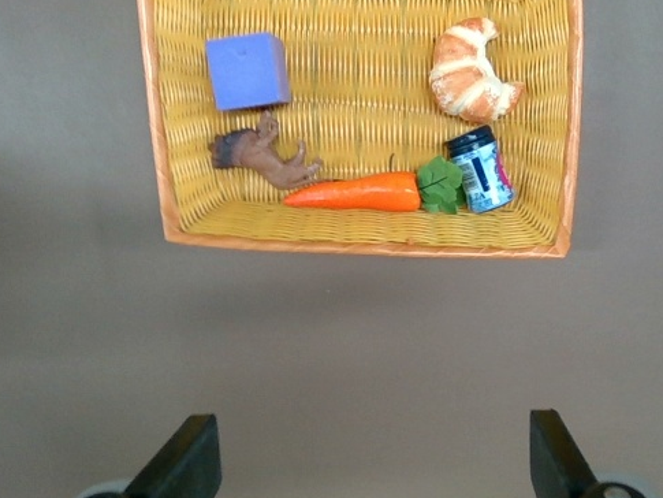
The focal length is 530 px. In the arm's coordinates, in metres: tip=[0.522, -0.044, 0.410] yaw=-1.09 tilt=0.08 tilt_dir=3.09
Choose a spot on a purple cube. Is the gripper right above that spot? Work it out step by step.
Purple cube: pixel (246, 63)
Where the gripper would land: (413, 215)
Gap right in the picture ~ -0.146 m
Gap up in the picture ~ 0.147 m
Picture right, in the arm's axes = (cos(yaw), sin(yaw)) = (cos(-1.09), sin(-1.09)) = (0.462, -0.887)
Picture up, in the arm's axes = (-sin(yaw), cos(yaw)) = (0.887, 0.462)
Move = gap right * picture right + gap up * picture up = -0.146 * (0.462, -0.887) + 0.147 * (0.887, 0.462) = (0.063, 0.197) m
New position = tip + move = (0.522, -0.044) + (0.063, 0.197) = (0.585, 0.153) m
Distance to move = sqrt(0.063**2 + 0.197**2) = 0.207 m
Lined up (within 0.02 m)? 0.207 >= 0.02, so no
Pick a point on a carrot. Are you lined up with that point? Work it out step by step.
Carrot: pixel (388, 190)
Where the gripper would land: (413, 215)
Gap right in the picture ~ -0.023 m
Gap up in the picture ~ 0.027 m
Picture right, in the arm's axes = (cos(yaw), sin(yaw)) = (cos(-1.09), sin(-1.09)) = (0.462, -0.887)
Picture up, in the arm's axes = (-sin(yaw), cos(yaw)) = (0.887, 0.462)
Move = gap right * picture right + gap up * picture up = -0.023 * (0.462, -0.887) + 0.027 * (0.887, 0.462) = (0.013, 0.033) m
New position = tip + move = (0.522, -0.044) + (0.013, 0.033) = (0.535, -0.011) m
Distance to move = sqrt(0.013**2 + 0.033**2) = 0.035 m
Lined up (within 0.02 m)? 0.035 >= 0.02, so no
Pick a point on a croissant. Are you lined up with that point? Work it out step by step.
Croissant: pixel (470, 93)
Where the gripper would land: (413, 215)
Gap right in the picture ~ 0.056 m
Gap up in the picture ~ 0.118 m
Picture right, in the arm's axes = (cos(yaw), sin(yaw)) = (cos(-1.09), sin(-1.09)) = (0.462, -0.887)
Picture up, in the arm's axes = (-sin(yaw), cos(yaw)) = (0.887, 0.462)
Move = gap right * picture right + gap up * picture up = 0.056 * (0.462, -0.887) + 0.118 * (0.887, 0.462) = (0.131, 0.005) m
New position = tip + move = (0.522, -0.044) + (0.131, 0.005) = (0.653, -0.039) m
Distance to move = sqrt(0.131**2 + 0.005**2) = 0.131 m
Lined up (within 0.02 m)? 0.131 >= 0.02, so no
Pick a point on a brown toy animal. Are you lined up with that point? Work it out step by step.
Brown toy animal: pixel (246, 148)
Where the gripper would land: (413, 215)
Gap right in the picture ~ -0.162 m
Gap up in the picture ~ 0.070 m
Picture right, in the arm's axes = (cos(yaw), sin(yaw)) = (cos(-1.09), sin(-1.09)) = (0.462, -0.887)
Picture up, in the arm's axes = (-sin(yaw), cos(yaw)) = (0.887, 0.462)
Move = gap right * picture right + gap up * picture up = -0.162 * (0.462, -0.887) + 0.070 * (0.887, 0.462) = (-0.013, 0.176) m
New position = tip + move = (0.522, -0.044) + (-0.013, 0.176) = (0.509, 0.132) m
Distance to move = sqrt((-0.013)**2 + 0.176**2) = 0.176 m
Lined up (within 0.02 m)? 0.176 >= 0.02, so no
